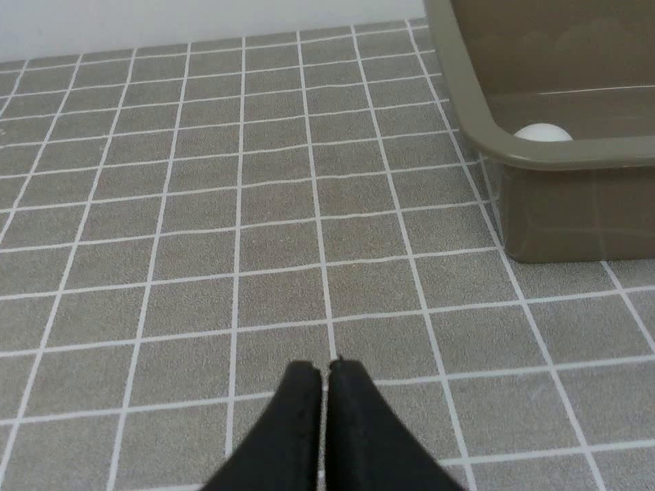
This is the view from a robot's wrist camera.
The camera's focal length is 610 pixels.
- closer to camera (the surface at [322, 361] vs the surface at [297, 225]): The surface at [322, 361].
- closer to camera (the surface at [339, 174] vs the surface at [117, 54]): The surface at [339, 174].
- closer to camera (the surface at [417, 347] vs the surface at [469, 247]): The surface at [417, 347].
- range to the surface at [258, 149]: 16.5 inches.
